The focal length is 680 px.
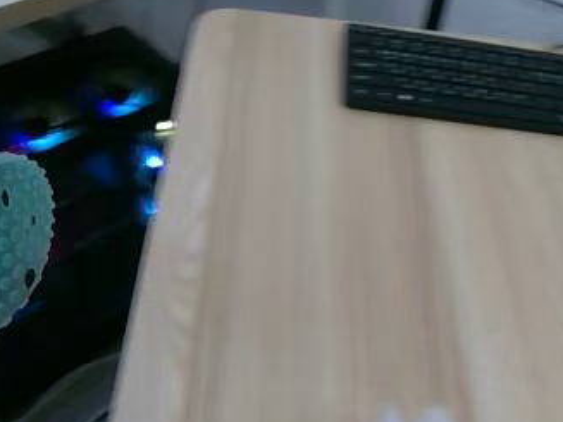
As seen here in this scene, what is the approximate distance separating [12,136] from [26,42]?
22.1cm

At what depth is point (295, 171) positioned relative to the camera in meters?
0.524

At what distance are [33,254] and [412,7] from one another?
90.6cm

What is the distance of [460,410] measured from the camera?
1.287 feet

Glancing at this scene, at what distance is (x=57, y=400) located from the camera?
1226 millimetres

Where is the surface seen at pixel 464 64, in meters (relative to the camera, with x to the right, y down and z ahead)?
(0.174, -0.140, 0.620)

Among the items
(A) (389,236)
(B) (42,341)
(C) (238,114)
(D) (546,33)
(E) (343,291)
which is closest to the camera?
(E) (343,291)

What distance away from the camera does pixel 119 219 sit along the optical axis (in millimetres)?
1217

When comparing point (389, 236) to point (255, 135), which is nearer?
point (389, 236)

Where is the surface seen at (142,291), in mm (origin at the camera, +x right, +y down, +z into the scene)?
(-84, 49, 438)

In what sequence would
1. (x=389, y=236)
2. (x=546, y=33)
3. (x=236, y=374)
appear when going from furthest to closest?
1. (x=546, y=33)
2. (x=389, y=236)
3. (x=236, y=374)

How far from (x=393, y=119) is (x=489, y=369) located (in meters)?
0.245

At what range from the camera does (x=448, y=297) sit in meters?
0.449

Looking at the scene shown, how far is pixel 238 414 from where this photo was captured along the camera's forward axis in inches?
15.18

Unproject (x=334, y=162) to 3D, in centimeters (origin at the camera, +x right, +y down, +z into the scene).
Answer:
(4.3, -3.8, 53.4)

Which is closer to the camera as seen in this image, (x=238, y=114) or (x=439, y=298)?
(x=439, y=298)

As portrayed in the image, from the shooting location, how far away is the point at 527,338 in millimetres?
430

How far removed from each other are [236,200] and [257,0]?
0.642 m

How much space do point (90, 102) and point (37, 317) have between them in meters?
0.372

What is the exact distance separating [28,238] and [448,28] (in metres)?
0.912

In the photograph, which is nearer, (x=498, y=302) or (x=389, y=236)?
(x=498, y=302)

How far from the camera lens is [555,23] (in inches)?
31.76

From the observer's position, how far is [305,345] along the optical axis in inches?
16.48
